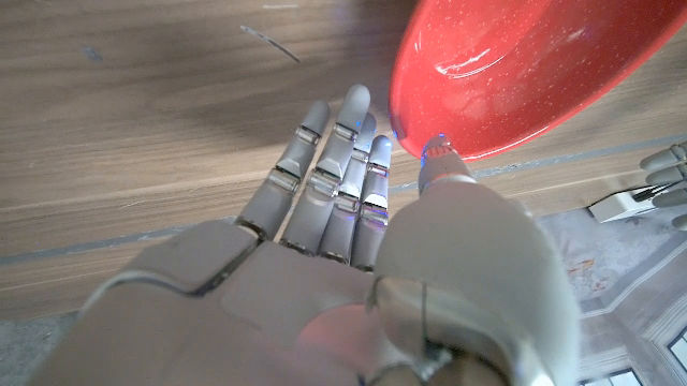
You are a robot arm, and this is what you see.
How far away does the point at <568, 261> sit from the point where this was shot?
22 in
Depth to the point at <447, 105>, please.
7 in
From where the camera is, is the point at <78, 301> the more distant one compared to the point at <257, 125>?
Yes
How far into the scene is the point at <264, 68>, counting from the camera?
6 in
The point at <264, 68> and the point at <257, 125>: distance?
2 in
How much extra depth does the point at <585, 275> have over the point at <258, 64>?
15 in
